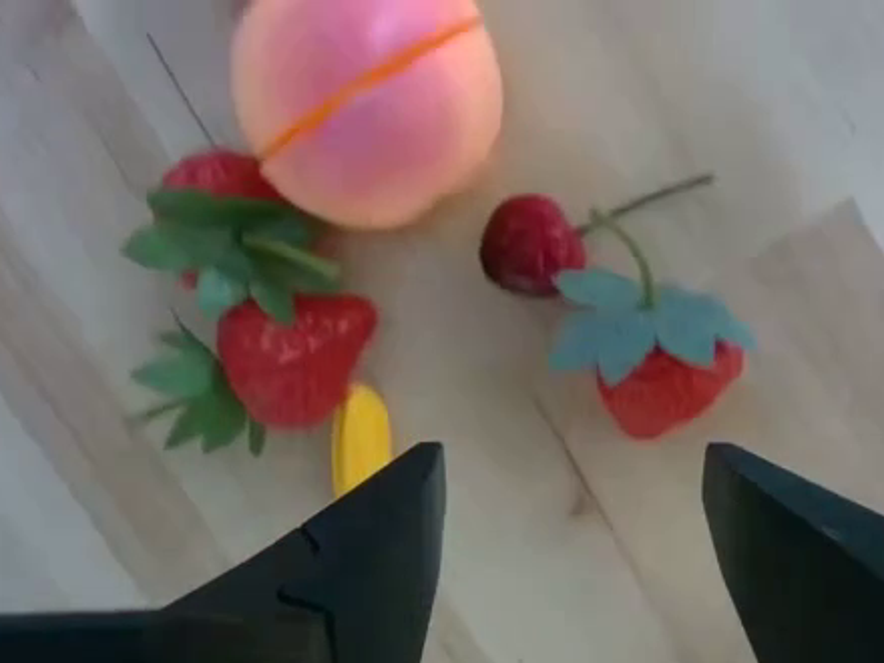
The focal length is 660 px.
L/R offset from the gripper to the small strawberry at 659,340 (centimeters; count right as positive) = 1.8
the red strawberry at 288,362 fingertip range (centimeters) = 6.8
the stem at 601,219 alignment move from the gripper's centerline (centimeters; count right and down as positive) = (0.7, -3.2)
